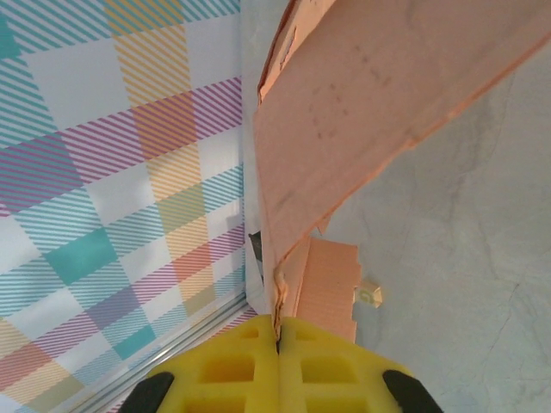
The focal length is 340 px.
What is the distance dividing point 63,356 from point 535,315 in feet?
2.458

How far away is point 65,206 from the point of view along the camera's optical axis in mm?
456

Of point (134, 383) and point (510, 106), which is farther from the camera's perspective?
point (134, 383)

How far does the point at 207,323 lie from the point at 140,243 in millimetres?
445

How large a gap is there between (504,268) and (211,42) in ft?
1.395

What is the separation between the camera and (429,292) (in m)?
0.399

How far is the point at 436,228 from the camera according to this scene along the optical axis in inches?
13.78

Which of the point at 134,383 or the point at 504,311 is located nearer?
the point at 504,311

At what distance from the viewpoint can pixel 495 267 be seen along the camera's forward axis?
31.7 centimetres

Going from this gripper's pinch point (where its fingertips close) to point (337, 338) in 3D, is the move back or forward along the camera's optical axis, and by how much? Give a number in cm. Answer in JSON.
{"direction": "back", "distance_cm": 1.7}

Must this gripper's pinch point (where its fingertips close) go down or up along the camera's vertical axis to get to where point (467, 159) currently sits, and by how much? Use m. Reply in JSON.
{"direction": "up", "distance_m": 0.077}

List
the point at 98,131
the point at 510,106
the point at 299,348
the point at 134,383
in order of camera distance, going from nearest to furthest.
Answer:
the point at 299,348, the point at 510,106, the point at 98,131, the point at 134,383

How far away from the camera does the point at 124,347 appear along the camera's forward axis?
0.764 metres

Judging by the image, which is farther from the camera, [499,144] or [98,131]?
[98,131]

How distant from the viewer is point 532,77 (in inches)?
9.13

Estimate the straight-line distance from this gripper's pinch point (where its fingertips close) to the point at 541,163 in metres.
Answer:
0.264

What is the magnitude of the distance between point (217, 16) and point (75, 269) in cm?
43.3

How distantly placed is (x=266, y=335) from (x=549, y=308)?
0.333 metres

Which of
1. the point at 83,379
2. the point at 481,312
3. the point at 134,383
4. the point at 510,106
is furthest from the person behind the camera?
the point at 134,383

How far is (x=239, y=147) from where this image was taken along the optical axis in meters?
0.606

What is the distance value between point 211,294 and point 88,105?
0.607 metres

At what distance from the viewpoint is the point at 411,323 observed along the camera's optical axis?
17.68 inches

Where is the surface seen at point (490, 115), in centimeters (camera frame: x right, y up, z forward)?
(17.2, 7.2, 26.3)

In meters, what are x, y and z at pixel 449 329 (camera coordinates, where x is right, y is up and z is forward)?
(0.212, -0.146, 0.399)

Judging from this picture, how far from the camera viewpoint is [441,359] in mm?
434

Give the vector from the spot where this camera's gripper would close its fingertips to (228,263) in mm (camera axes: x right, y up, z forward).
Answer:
(-108, -104, 749)

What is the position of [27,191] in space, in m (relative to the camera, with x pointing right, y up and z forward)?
(-0.297, 0.020, 0.408)
